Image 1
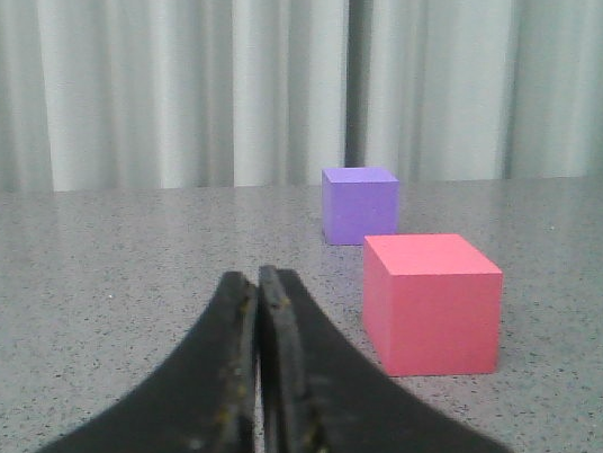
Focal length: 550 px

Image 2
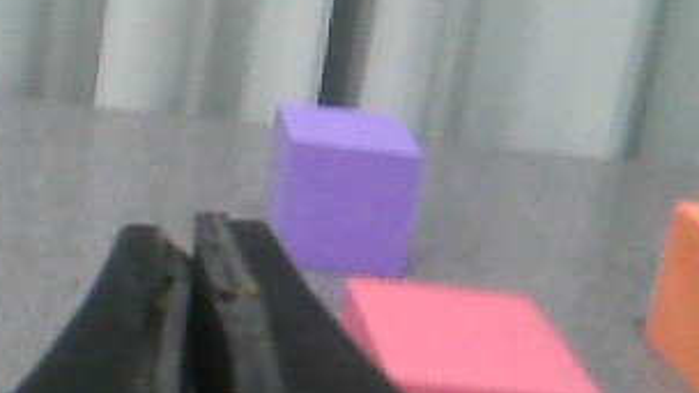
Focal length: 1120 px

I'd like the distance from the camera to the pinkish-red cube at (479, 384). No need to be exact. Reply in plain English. Its depth is about 303 millimetres.
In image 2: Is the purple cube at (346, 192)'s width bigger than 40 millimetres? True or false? true
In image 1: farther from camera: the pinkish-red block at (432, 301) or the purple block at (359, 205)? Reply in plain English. The purple block is further.
